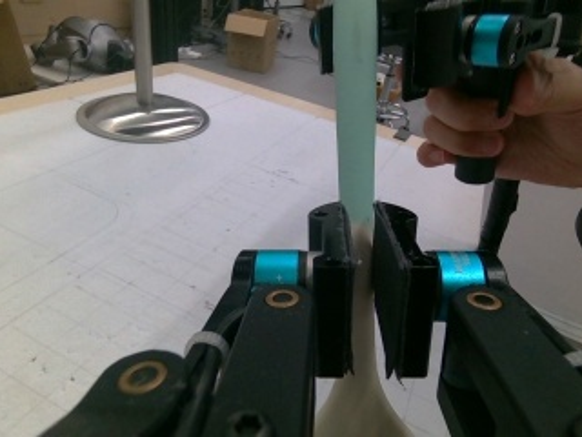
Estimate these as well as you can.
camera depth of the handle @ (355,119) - 91 millimeters
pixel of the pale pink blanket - not in view
